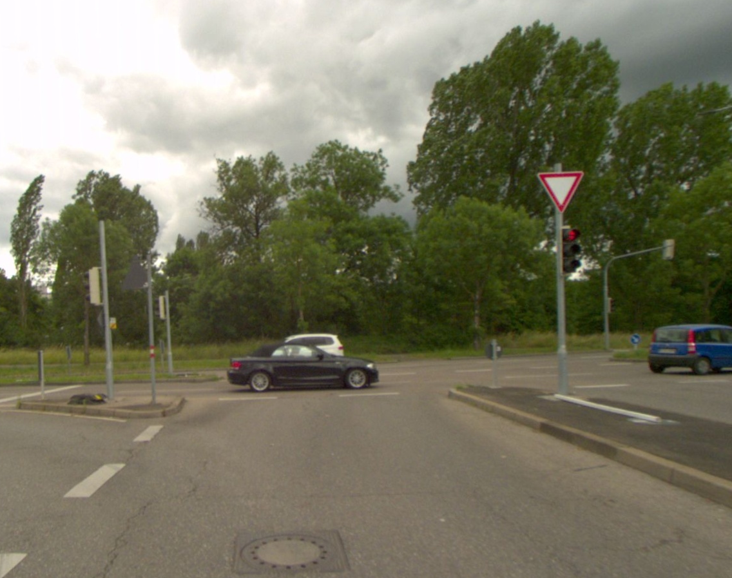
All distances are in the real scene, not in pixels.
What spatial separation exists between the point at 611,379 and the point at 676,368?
2.32m

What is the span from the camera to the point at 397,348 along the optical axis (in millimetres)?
42062

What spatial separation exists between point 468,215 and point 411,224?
28.3ft

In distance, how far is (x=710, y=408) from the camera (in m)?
12.4

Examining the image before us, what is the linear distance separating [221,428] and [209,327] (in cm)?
3237

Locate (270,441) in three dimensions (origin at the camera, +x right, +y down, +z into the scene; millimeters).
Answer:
(-1394, 2206, 8324)

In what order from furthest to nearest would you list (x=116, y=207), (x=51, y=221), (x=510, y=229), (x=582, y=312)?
(x=582, y=312), (x=116, y=207), (x=510, y=229), (x=51, y=221)

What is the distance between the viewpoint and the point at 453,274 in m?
40.7

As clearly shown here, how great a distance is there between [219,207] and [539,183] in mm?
33640

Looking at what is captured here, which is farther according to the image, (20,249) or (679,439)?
(20,249)

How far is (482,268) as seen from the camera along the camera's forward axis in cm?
4292

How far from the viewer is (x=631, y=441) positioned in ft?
25.9

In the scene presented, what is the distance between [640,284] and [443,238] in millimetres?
29457

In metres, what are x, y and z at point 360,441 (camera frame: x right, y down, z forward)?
(-0.12, 2.17, 8.43)

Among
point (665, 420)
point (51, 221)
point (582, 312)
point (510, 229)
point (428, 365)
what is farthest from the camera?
point (582, 312)

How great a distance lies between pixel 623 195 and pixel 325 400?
2294 inches

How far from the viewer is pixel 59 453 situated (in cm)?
797

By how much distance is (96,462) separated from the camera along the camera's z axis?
7.37 meters

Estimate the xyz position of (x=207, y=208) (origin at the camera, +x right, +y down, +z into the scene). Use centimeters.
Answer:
(-1345, -688, 4845)

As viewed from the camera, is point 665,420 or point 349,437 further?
point 665,420

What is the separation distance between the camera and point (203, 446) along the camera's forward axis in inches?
330

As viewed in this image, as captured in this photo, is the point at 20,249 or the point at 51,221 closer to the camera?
the point at 51,221

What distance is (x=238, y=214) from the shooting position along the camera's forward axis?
45.2m
